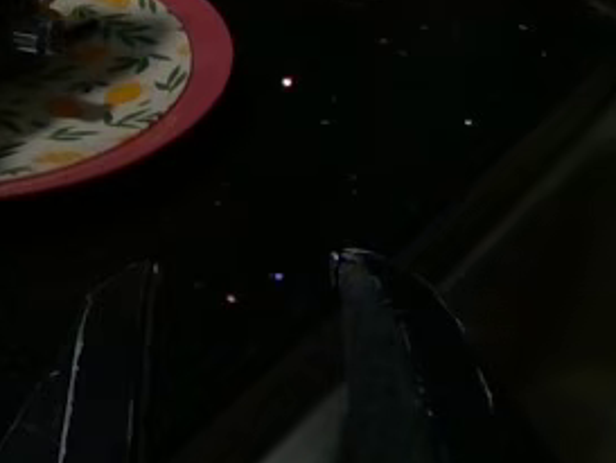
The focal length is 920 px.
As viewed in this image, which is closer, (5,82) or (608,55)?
(5,82)

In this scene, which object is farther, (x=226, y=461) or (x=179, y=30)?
(x=179, y=30)

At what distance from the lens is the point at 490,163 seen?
1.191ft

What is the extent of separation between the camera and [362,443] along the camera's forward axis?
93 millimetres

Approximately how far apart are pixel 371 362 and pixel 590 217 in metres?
0.365

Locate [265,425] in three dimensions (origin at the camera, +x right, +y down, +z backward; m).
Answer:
(-0.013, 0.056, -0.269)

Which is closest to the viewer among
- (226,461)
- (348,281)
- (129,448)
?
(129,448)

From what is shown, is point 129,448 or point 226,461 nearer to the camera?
point 129,448

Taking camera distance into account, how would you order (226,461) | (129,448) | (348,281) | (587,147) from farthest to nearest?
1. (587,147)
2. (226,461)
3. (348,281)
4. (129,448)

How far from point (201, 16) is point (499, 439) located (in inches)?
12.43

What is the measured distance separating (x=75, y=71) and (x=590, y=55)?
242 millimetres

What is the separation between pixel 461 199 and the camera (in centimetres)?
34.5

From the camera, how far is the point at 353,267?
0.107m

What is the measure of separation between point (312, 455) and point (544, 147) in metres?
0.183

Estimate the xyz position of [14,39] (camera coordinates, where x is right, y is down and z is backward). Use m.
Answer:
(-0.111, -0.073, -0.326)

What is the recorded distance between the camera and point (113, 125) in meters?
0.314

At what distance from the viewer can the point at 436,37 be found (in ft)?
1.406

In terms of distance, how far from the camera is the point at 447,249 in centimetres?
34.0

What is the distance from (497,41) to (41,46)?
216 mm

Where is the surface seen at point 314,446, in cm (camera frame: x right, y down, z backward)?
(0.1, 6.4, -28.1)

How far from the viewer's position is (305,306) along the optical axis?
0.926 feet

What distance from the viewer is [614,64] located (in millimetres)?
446
